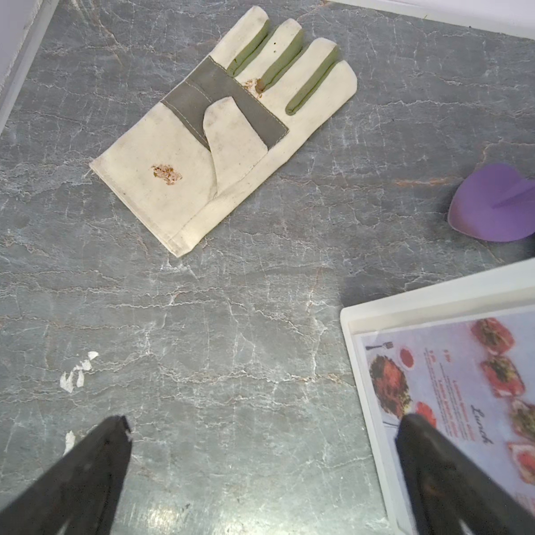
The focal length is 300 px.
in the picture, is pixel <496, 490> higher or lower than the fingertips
In the picture, pixel <496, 490> appears lower than the fingertips.
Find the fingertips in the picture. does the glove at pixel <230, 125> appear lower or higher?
The glove at pixel <230, 125> is higher in the picture.
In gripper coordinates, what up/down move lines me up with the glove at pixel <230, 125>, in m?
Move 0.07 m up.
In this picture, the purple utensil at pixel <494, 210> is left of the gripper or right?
My answer: right.
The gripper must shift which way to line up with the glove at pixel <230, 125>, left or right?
That's left.
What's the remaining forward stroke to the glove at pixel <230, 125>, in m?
It's 0.26 m.
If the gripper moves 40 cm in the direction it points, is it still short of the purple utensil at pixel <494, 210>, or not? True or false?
false
